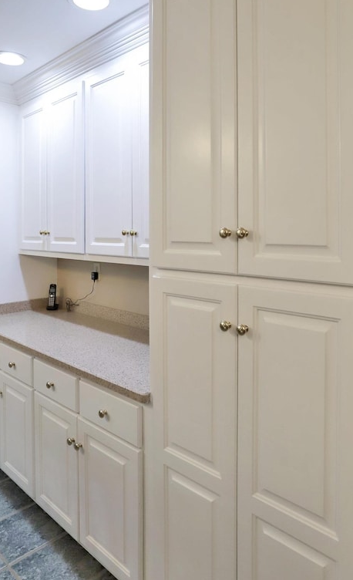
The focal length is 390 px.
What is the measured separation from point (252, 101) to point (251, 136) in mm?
93

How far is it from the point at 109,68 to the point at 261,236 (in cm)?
141

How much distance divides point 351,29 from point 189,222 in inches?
25.2

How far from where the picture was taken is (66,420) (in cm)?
179

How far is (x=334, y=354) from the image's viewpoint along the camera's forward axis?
94cm

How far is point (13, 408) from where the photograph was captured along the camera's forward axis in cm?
219

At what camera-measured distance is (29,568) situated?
183 centimetres

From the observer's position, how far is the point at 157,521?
142 centimetres

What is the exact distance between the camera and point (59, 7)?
5.34 feet

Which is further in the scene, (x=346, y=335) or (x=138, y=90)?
(x=138, y=90)

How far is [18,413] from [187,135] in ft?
5.66

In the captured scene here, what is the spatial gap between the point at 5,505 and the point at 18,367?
2.61 feet

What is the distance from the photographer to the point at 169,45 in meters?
1.21

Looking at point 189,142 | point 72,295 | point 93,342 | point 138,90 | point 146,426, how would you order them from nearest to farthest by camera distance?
point 189,142 < point 146,426 < point 138,90 < point 93,342 < point 72,295

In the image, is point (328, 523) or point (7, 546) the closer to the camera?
point (328, 523)

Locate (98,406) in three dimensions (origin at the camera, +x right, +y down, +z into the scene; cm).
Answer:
(-31, 46, 161)

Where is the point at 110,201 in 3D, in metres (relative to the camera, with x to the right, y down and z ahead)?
(-0.33, -0.45, 1.95)

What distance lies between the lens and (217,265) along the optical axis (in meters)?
1.15

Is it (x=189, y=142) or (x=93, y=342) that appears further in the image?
(x=93, y=342)

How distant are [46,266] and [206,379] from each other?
208 cm

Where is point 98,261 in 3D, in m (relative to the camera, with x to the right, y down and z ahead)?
(-0.41, -0.16, 2.07)

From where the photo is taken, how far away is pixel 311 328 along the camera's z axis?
972 millimetres

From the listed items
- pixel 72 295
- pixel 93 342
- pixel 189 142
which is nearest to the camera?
pixel 189 142
